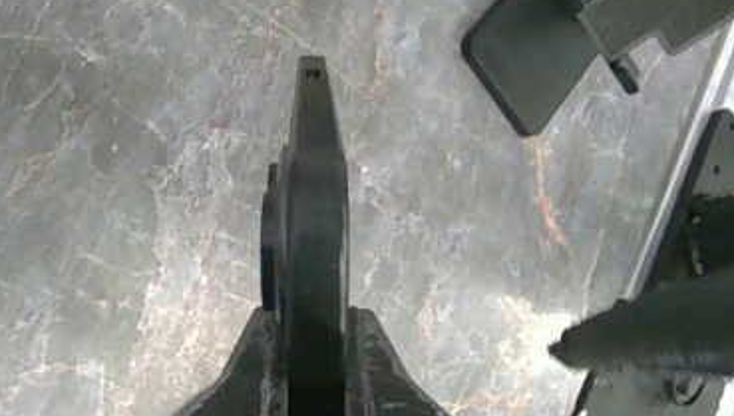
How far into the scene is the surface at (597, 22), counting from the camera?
The camera is 46.1 centimetres from the surface at (597, 22).
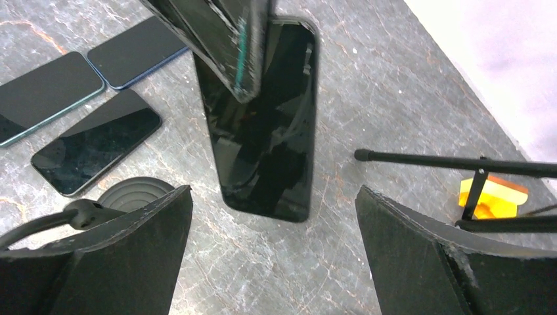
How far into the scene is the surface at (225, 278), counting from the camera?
The camera is 34.2 centimetres from the surface at (225, 278).
